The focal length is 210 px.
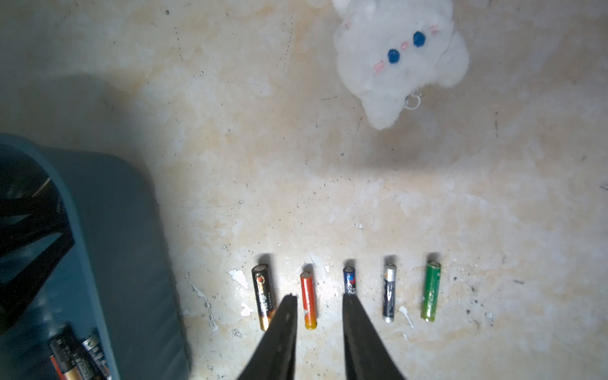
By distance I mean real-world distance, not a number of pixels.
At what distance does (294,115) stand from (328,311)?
0.504ft

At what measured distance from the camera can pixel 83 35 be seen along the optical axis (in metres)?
0.177

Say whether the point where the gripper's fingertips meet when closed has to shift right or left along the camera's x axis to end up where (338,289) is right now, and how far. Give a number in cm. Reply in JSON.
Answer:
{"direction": "right", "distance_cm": 2.0}

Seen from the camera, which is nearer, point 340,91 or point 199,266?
point 340,91

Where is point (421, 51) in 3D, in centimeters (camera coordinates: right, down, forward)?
(6.3, -7.1, 11.9)

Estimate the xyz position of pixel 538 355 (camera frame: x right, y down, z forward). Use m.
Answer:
(0.181, 0.124, 0.167)

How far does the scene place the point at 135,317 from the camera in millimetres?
146

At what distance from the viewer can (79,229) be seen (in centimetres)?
12.0

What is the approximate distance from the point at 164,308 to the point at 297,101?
190 mm

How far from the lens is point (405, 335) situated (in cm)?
17.7

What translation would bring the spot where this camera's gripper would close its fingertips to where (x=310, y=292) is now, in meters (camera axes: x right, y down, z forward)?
(-0.004, 0.028, 0.077)

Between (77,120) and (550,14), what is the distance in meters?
0.373

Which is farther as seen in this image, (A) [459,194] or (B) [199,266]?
(B) [199,266]

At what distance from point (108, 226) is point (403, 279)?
0.698 feet

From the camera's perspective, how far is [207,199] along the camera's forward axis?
18.1 centimetres

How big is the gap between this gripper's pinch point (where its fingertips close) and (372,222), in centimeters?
9.1

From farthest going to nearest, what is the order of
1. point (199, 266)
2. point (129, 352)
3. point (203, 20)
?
point (199, 266), point (203, 20), point (129, 352)

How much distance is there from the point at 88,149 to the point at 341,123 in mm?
221

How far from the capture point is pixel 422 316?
167 mm

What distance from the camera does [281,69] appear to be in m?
0.164

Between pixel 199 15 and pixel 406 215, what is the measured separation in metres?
0.217

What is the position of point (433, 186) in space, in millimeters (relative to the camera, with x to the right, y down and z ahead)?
(95, 0, 162)

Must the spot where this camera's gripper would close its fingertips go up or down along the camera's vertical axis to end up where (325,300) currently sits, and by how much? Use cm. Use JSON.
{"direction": "down", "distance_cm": 3.9}

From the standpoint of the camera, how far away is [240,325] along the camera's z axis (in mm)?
191

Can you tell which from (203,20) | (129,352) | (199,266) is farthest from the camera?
(199,266)

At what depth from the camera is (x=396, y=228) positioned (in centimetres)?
16.8
